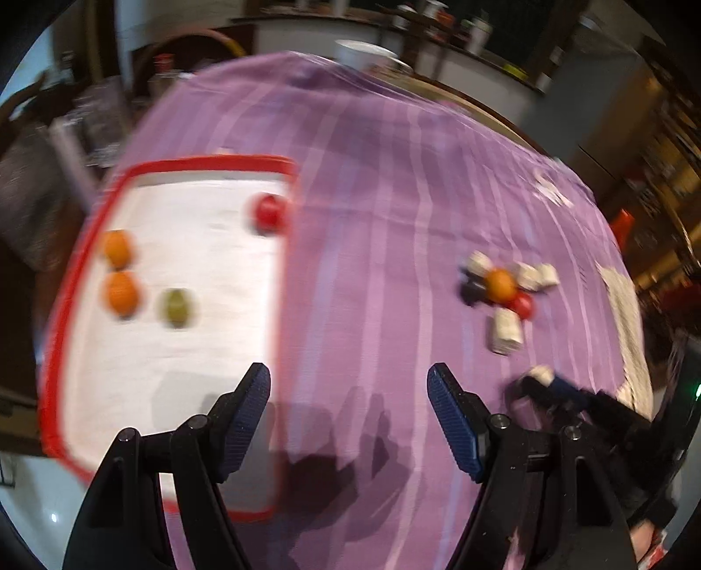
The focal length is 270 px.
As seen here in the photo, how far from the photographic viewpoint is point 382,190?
0.273 m

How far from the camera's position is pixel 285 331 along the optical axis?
19.0cm

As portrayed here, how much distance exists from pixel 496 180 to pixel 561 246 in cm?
14.3

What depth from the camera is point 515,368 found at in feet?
0.691

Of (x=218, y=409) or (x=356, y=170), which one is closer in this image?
(x=218, y=409)

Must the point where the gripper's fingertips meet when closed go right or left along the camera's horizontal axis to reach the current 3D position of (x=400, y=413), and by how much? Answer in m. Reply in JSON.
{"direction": "right", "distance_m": 0.038}

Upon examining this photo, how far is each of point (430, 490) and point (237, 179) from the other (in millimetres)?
332

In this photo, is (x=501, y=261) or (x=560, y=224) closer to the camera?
(x=501, y=261)

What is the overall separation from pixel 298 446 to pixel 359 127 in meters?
0.385

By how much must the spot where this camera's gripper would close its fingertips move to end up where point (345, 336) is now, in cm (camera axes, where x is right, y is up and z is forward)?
(-0.3, 0.4, 6.7)

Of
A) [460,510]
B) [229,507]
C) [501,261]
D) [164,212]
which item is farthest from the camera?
[501,261]

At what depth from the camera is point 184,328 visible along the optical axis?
0.174 meters

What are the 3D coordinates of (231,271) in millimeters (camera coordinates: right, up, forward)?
(-94, 19, 202)

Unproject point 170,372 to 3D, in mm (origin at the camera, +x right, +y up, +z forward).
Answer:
(-128, -55, 157)

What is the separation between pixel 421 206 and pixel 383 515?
29.1cm

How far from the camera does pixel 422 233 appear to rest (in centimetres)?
25.8

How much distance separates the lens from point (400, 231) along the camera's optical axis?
25.4 cm

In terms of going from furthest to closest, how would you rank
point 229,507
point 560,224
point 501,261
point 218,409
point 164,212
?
point 560,224
point 501,261
point 164,212
point 229,507
point 218,409

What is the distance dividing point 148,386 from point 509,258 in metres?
0.370

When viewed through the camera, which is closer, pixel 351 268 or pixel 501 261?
pixel 351 268

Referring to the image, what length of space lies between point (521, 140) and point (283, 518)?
84.8 cm

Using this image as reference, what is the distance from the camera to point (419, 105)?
0.416 m

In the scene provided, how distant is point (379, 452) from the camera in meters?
0.163

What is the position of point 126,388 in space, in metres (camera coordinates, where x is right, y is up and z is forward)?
(-0.168, -0.070, 0.141)

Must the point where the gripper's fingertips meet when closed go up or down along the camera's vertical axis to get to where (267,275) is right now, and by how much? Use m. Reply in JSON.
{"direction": "up", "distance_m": 0.050}

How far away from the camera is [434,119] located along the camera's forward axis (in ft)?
1.285

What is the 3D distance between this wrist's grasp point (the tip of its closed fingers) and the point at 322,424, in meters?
0.065
